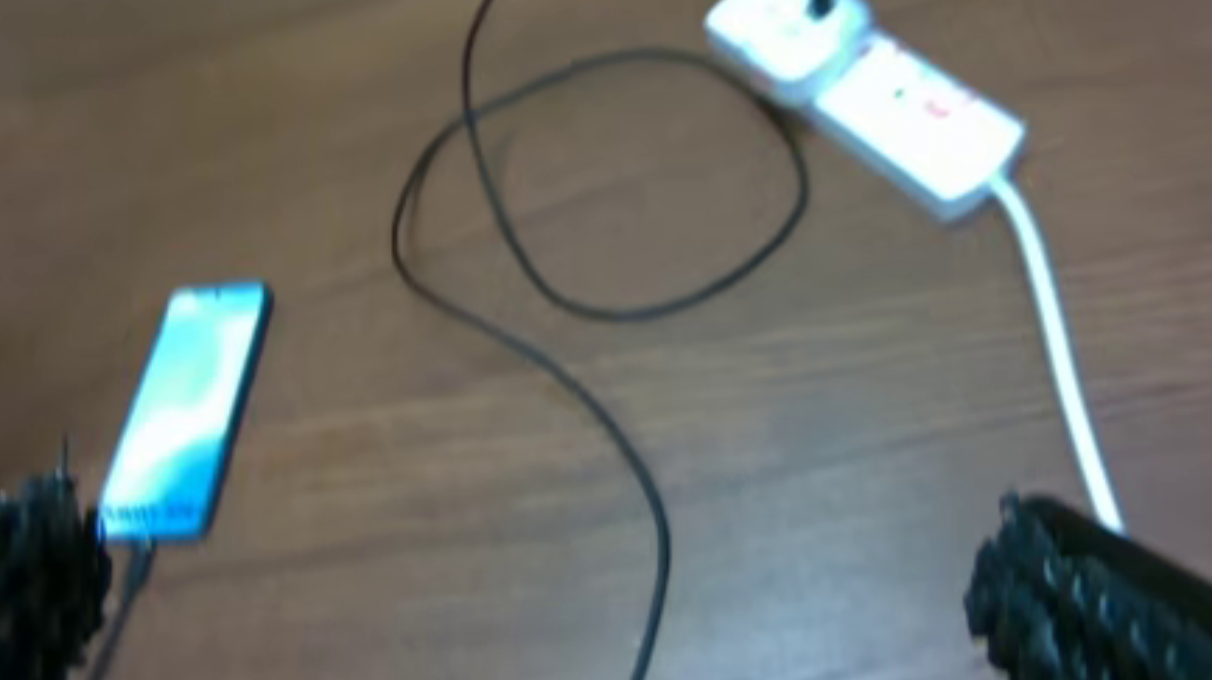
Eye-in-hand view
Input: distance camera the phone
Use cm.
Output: 50.5 centimetres
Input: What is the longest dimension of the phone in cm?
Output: 15.7 centimetres
